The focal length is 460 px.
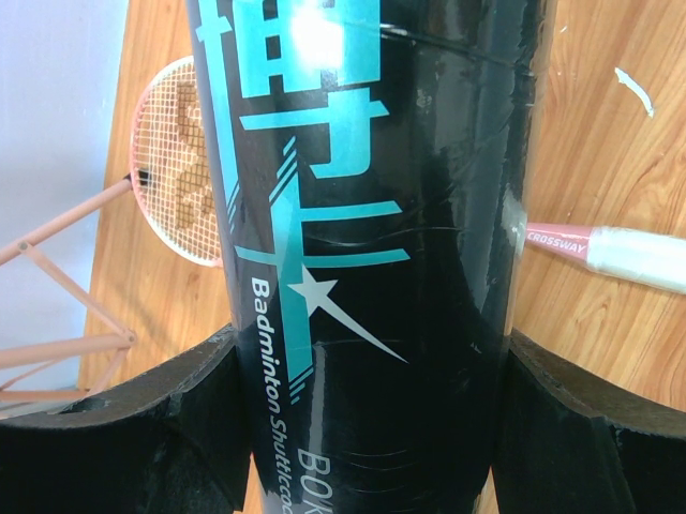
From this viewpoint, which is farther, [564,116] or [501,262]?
[564,116]

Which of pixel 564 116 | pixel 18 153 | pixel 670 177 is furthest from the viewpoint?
pixel 18 153

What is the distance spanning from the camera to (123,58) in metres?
0.60

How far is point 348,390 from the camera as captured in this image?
0.08 meters

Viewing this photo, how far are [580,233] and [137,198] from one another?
1.550ft

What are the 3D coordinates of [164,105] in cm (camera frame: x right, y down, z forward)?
(-18.4, -15.7, 49.4)

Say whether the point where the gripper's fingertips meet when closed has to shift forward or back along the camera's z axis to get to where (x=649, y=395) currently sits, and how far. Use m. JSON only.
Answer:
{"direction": "forward", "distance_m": 0.085}

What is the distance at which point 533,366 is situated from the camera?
0.304 ft

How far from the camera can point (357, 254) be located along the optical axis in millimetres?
73

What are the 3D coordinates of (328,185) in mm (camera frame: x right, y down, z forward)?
(-2, -11, 70)

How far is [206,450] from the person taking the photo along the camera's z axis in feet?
0.29

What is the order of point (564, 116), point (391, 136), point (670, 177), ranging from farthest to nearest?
point (564, 116), point (670, 177), point (391, 136)

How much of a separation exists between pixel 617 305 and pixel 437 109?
230 mm

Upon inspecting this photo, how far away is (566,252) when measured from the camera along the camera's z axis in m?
0.24

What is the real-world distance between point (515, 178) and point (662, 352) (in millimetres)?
216

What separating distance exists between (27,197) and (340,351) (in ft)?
2.21

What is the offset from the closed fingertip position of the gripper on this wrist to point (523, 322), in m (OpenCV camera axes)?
(0.102, 0.022, 0.129)

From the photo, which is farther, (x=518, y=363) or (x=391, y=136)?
(x=518, y=363)

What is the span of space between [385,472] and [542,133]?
0.787 feet

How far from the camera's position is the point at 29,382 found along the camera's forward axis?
2.355 feet

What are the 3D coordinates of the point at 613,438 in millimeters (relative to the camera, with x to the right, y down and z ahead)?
(36, 24, 59)

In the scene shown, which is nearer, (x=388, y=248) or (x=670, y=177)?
(x=388, y=248)

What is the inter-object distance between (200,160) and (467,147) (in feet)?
1.41

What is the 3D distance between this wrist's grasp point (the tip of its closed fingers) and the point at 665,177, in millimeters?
185

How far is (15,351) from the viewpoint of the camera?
1.511ft

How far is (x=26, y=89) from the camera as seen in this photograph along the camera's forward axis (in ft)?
1.87

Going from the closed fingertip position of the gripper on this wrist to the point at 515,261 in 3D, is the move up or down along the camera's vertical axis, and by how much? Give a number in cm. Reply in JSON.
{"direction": "up", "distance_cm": 1.8}
